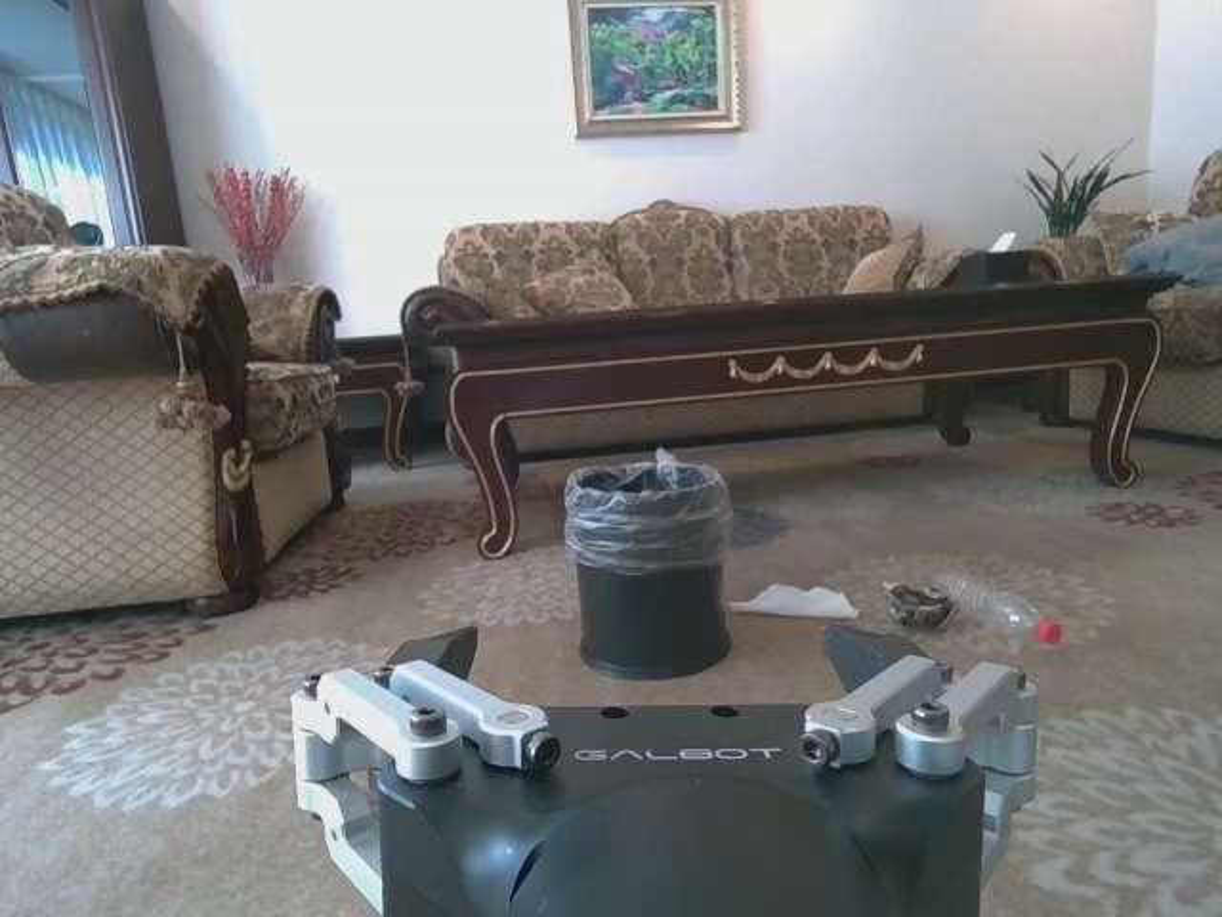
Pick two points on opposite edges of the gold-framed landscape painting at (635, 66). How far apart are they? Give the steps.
Actual size ≈ 77.7 cm
Opposite edges: (574, 69), (740, 63)
Size in the image = √((740 − 574)² + (69 − 63)²) = 166 px
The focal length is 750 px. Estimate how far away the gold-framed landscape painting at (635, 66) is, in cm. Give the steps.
Depth = focal length × actual size ÷ size in the image = 750 × 77.7 ÷ 166 = 351.1 cm
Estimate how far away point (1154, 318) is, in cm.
174.2
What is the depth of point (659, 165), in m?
3.557
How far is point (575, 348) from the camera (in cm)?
158.8
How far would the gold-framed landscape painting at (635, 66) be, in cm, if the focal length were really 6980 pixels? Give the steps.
Depth = focal length × actual size ÷ size in the image = 6980 × 77.7 ÷ 166 = 3267.1 cm
